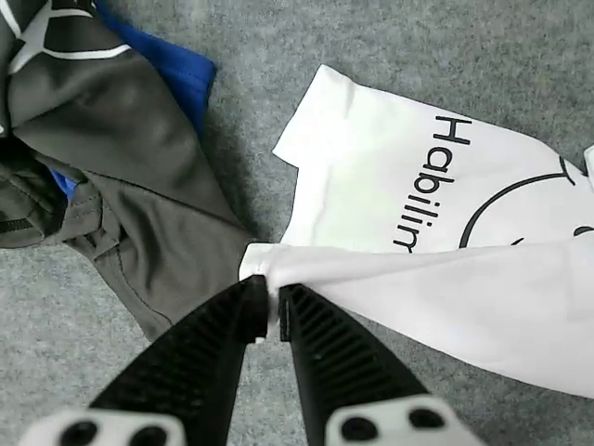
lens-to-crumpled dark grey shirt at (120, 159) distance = 21.9 centimeters
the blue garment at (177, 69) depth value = 24.5 centimeters
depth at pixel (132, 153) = 22.0 centimeters
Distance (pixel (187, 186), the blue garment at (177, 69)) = 7.4 centimeters
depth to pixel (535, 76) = 22.5 centimeters
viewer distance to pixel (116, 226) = 22.5 centimeters
